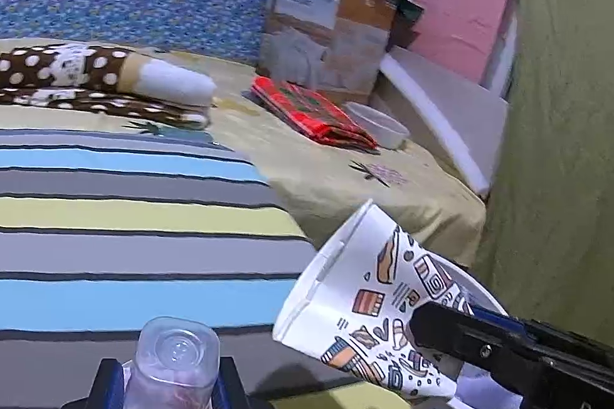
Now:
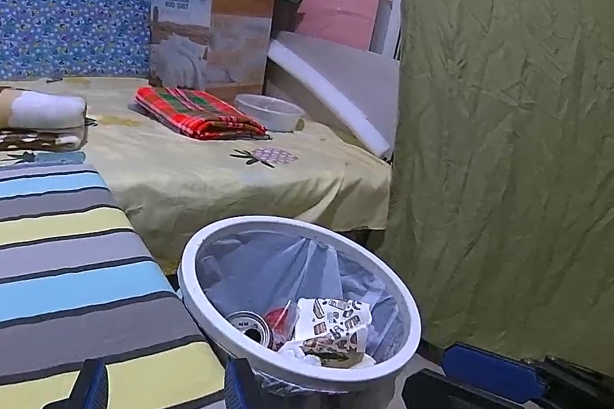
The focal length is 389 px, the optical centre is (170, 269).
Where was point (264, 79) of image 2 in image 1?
[372, 91]
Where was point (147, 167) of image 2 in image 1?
[275, 164]
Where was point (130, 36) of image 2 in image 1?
[244, 21]
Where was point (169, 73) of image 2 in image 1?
[280, 66]
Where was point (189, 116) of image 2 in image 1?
[310, 117]
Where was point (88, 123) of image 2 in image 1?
[210, 104]
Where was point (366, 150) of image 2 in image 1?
[465, 184]
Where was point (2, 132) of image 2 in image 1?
[124, 96]
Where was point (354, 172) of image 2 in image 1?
[455, 206]
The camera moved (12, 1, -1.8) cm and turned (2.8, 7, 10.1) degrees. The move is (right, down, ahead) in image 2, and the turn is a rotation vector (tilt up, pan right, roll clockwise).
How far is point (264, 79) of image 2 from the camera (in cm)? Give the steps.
In image 1: (372, 91)
Lens distortion: too large to triangulate
Depth by eye ≈ 137.1 cm
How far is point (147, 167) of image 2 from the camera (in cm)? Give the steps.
In image 1: (275, 164)
Lens distortion: too large to triangulate
Depth by eye ≈ 72.3 cm
